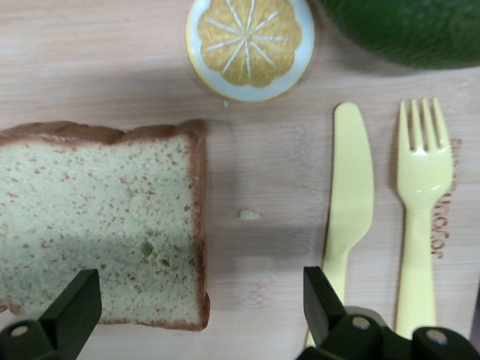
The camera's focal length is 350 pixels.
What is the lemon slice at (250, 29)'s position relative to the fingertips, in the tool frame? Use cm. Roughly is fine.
Right by 2 cm / up by 11 cm / forward by 0 cm.
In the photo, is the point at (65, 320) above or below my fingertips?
Below.
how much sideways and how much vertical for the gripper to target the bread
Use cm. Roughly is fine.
Left by 8 cm / up by 3 cm.
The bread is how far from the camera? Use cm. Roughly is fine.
About 17 cm.
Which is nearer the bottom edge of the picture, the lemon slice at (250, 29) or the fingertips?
The fingertips.
